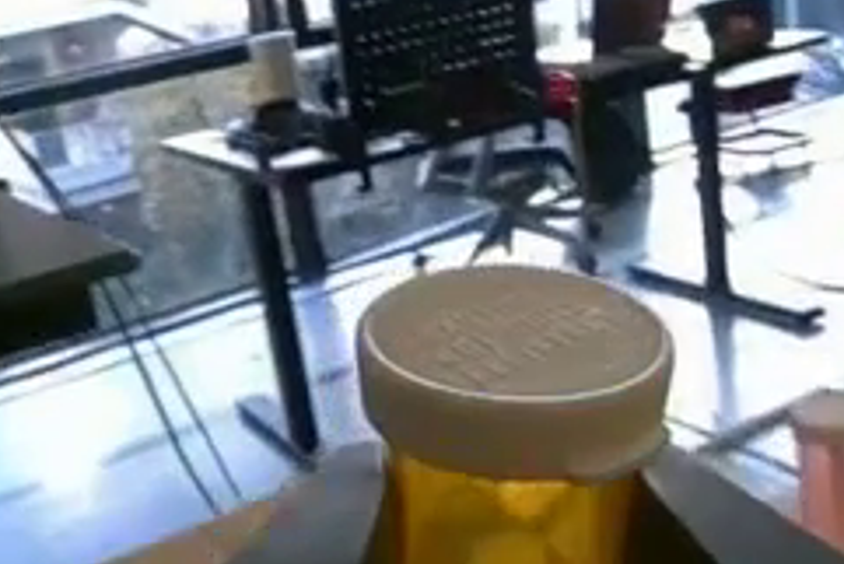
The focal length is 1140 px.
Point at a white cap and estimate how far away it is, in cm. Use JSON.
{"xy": [516, 359], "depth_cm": 9.4}
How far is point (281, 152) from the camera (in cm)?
235.0
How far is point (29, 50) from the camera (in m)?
3.538
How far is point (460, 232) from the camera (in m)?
3.931
